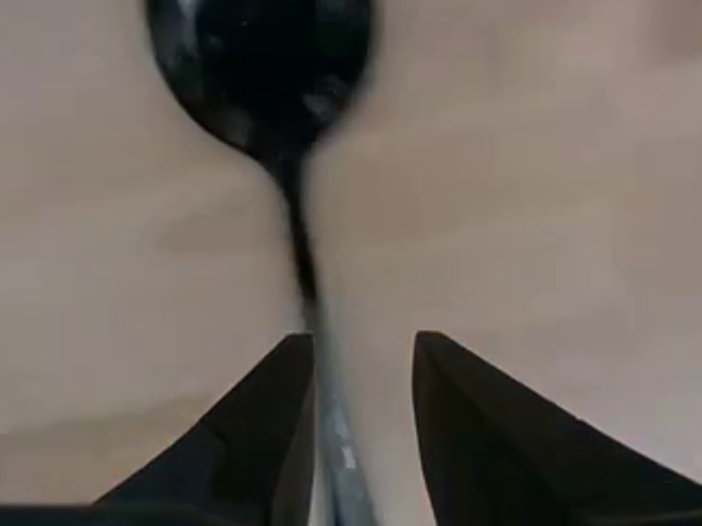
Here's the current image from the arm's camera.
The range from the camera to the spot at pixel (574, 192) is 0.15 metres.
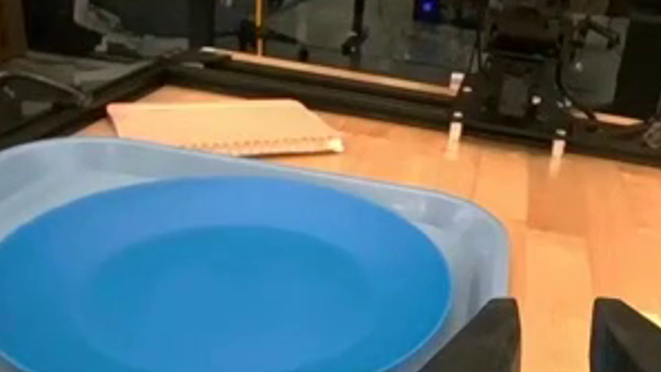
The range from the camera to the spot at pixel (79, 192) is 0.55 metres.
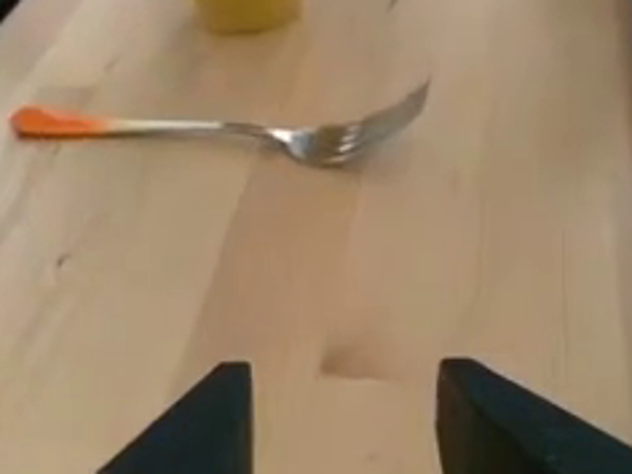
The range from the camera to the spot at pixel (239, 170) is 0.36 metres.
